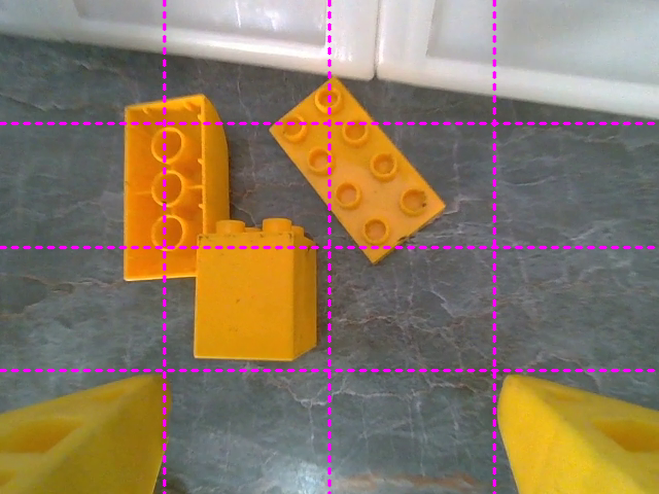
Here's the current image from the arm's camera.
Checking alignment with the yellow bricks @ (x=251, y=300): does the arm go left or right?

left

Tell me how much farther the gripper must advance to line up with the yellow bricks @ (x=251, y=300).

3.3 cm

